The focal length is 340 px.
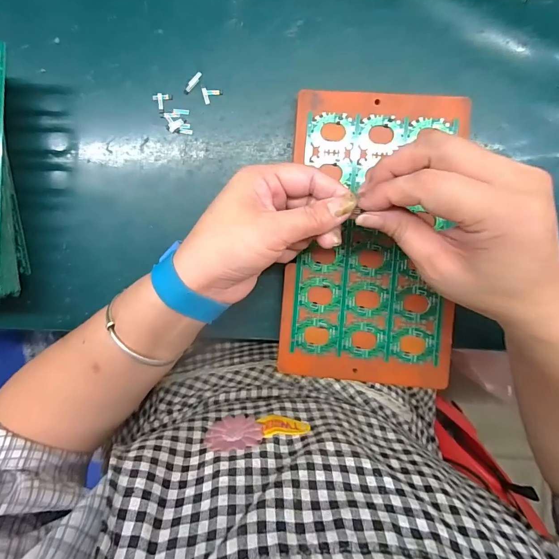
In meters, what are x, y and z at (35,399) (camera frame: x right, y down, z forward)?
(-0.182, 0.087, 0.251)

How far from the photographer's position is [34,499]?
0.208m

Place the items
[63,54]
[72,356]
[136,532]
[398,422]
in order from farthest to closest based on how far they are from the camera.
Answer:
[398,422] > [63,54] > [72,356] > [136,532]

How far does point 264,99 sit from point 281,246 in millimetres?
163

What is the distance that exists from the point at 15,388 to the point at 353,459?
251mm

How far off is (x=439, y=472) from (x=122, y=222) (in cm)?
31.2

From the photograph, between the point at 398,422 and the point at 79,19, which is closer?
the point at 79,19

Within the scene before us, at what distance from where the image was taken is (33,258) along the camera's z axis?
298mm

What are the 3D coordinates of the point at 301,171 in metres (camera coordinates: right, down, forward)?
(0.013, -0.073, 0.220)

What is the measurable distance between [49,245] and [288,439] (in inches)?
10.33

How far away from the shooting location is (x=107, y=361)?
240 millimetres

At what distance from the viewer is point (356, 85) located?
288 millimetres

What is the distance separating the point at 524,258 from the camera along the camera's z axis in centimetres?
17.4

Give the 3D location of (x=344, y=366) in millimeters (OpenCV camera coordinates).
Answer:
(52, 69, 308)

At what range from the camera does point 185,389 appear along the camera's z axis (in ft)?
1.148

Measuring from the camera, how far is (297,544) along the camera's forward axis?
0.184 metres

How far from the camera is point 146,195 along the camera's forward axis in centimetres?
29.5

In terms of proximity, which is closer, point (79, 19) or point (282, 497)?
point (282, 497)

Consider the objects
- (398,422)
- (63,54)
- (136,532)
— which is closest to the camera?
(136,532)

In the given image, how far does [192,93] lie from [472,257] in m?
0.255

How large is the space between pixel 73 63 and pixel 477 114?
36.5 centimetres

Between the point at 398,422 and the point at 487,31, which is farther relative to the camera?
the point at 398,422

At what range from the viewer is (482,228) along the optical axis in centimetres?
17.4
